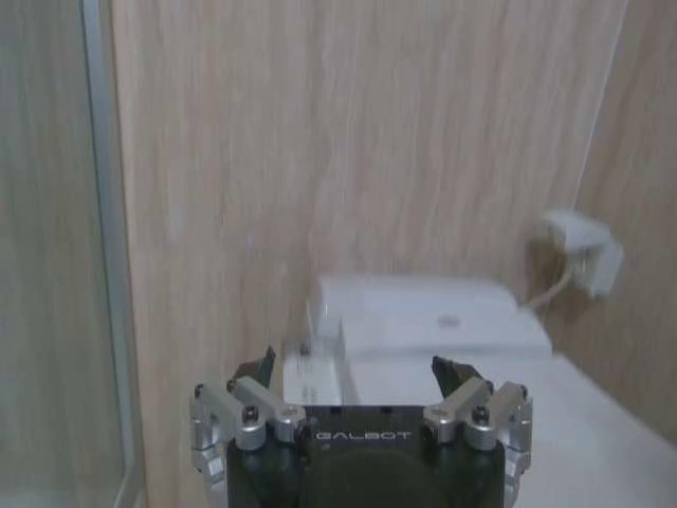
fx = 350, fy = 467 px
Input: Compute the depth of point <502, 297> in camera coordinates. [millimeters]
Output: 678 millimeters
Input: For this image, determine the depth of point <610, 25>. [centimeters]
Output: 76.3 centimeters
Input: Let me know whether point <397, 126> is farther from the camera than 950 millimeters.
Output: No
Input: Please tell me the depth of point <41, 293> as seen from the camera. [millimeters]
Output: 503 millimeters
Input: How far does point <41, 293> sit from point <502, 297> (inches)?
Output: 30.6 inches
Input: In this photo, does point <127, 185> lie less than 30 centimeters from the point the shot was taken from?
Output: No
